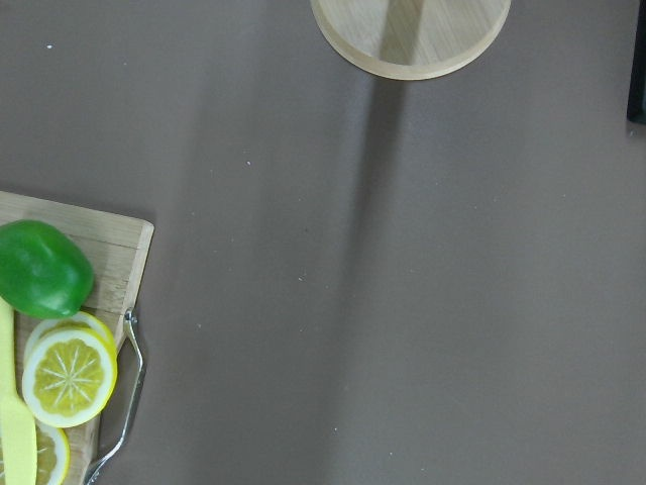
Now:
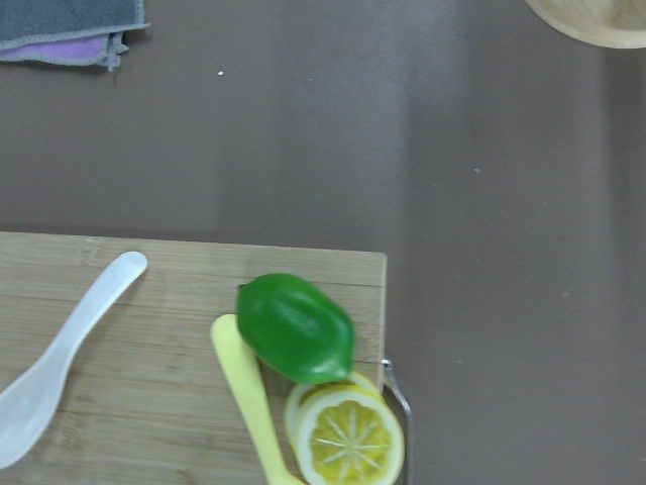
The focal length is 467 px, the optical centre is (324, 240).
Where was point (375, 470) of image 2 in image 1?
[85, 401]
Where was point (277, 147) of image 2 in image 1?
[83, 117]
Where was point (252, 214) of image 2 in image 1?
[50, 173]
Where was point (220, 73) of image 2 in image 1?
[49, 46]
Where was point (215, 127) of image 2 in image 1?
[35, 92]
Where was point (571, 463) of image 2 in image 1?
[277, 426]
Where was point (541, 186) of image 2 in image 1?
[299, 185]
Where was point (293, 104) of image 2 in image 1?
[105, 82]
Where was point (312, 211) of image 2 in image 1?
[102, 177]
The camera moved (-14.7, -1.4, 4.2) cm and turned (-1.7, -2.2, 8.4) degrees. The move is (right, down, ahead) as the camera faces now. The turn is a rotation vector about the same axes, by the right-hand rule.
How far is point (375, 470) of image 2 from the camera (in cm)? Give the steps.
Same point in image 1: (85, 401)
Lens distortion: small
Without the rotation = (85, 401) rotated by (1.7, 2.2, -8.4) degrees = (134, 414)
Parallax in x = 134 - 375 = -241 px
Pixels from centre = 134 - 324 = -190 px
Depth = (focal length × move right - pixels from centre × move ahead) / parallax = (467 × (-14.7) - (-190) × 4.2) / (-241) = (-6864.9 - (-798)) / (-241) = -6066.9 / (-241) = 25.2 cm
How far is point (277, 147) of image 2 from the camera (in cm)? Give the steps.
Same point in image 1: (83, 117)
Lens distortion: small
Without the rotation = (83, 117) rotated by (1.7, 2.2, -8.4) degrees = (88, 140)
Parallax in x = 88 - 277 = -189 px
Pixels from centre = 88 - 324 = -236 px
Depth = (focal length × move right - pixels from centre × move ahead) / parallax = (467 × (-14.7) - (-236) × 4.2) / (-189) = (-6864.9 - (-991.2)) / (-189) = -5873.7 / (-189) = 31.1 cm
